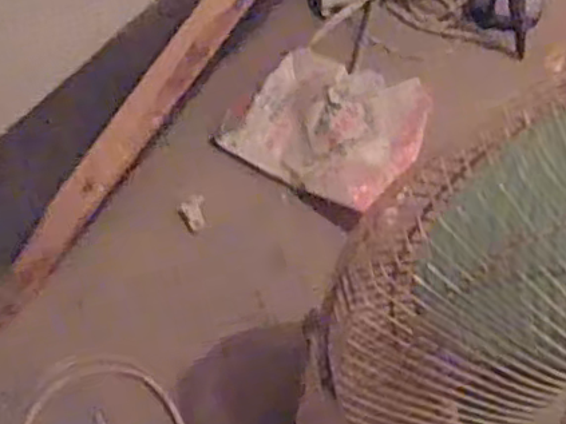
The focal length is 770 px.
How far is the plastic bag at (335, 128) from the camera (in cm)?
85.7
